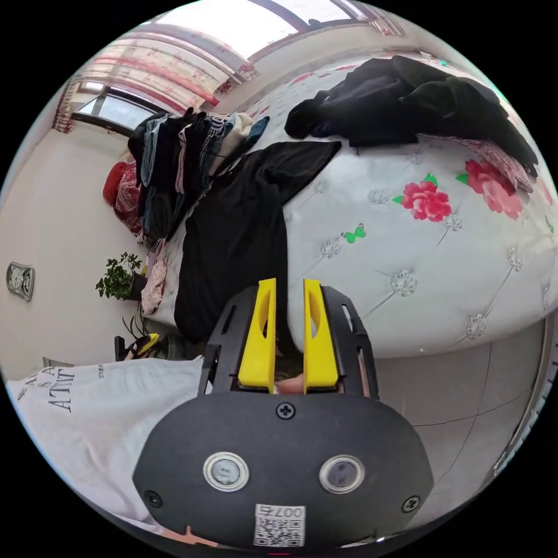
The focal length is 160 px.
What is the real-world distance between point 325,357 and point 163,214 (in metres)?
1.14

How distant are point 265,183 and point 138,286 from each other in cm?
125.5

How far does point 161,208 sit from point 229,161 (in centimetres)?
49.3

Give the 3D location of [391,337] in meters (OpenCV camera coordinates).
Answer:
(0.145, 0.069, 0.176)

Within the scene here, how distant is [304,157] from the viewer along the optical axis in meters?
0.33

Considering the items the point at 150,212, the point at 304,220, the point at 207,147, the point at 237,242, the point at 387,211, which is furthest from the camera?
the point at 150,212

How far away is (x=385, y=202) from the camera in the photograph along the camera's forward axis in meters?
0.21

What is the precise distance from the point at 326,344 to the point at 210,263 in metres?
0.47

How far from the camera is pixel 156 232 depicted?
0.86 metres

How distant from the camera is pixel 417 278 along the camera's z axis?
16.4 centimetres

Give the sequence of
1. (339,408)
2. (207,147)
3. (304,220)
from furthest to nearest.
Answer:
(207,147) → (304,220) → (339,408)

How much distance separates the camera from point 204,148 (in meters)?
0.54

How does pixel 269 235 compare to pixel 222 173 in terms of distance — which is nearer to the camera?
pixel 269 235

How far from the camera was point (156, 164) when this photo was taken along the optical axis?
19.45 inches

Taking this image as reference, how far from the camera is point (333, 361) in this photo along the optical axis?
65mm

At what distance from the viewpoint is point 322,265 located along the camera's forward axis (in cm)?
25.3

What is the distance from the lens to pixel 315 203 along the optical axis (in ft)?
0.95

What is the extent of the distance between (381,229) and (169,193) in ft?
3.33

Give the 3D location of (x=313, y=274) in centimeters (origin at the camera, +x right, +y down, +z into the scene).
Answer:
(5.3, -1.7, 26.1)

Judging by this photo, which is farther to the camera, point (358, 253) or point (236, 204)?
point (236, 204)

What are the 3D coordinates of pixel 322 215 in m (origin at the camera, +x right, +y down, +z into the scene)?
(0.076, -0.124, 0.275)

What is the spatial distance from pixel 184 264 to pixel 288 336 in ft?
1.81
